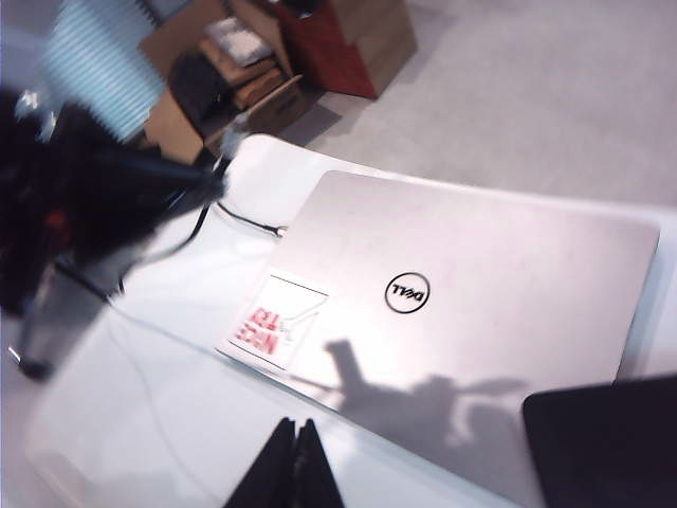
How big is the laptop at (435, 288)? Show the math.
Real span ≈ 32.1 cm
Edge pixels: (297, 217), (612, 379)
Apparent span = √((612 - 297)² + (379 - 217)²) = 354 px
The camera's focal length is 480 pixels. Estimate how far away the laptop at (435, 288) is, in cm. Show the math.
Depth = focal length · real span / apparent span = 480 · 32.1 / 354 = 43.5 cm
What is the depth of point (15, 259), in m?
0.217
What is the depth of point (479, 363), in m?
0.353
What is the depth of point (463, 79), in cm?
162.6
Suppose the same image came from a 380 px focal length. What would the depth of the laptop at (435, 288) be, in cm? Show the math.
Depth = focal length · real span / apparent span = 380 · 32.1 / 354 = 34.5 cm
